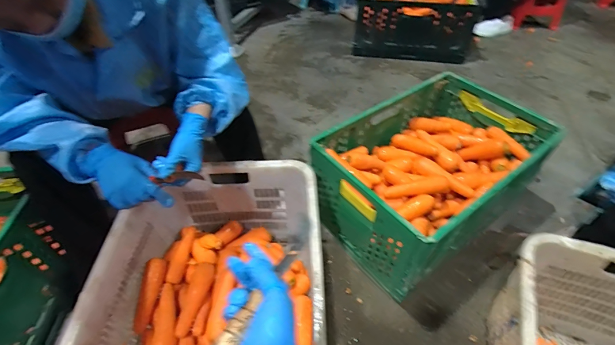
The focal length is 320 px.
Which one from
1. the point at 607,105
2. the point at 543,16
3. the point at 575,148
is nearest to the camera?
the point at 575,148

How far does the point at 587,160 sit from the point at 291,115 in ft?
3.832

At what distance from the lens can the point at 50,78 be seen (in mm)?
591

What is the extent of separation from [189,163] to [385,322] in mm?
615

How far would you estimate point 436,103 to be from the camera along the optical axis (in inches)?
46.43

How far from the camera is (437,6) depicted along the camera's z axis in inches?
70.89

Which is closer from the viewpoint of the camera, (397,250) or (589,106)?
(397,250)

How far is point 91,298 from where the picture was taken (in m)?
0.599

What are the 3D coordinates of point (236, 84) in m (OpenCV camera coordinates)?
(-0.159, -0.198, 0.726)

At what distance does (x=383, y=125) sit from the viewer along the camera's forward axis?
1.061m

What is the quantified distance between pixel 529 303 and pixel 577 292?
0.272 metres

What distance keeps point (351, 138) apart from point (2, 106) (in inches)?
31.33

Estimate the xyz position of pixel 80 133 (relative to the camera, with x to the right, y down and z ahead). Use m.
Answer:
(-0.399, -0.068, 0.572)

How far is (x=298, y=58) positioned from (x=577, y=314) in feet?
5.406

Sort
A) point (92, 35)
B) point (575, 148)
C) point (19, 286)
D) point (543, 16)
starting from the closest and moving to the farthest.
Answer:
point (92, 35) < point (19, 286) < point (575, 148) < point (543, 16)

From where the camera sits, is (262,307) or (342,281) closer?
(262,307)

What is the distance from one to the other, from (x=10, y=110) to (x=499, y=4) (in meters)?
2.413

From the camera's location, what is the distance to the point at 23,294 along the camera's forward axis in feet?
2.457

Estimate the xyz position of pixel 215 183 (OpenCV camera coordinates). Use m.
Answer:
(-0.239, 0.028, 0.846)

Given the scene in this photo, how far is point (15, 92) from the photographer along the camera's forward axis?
58.4cm

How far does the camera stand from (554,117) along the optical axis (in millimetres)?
1441

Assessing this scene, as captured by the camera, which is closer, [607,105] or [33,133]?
[33,133]

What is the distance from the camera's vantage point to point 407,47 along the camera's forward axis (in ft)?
5.866
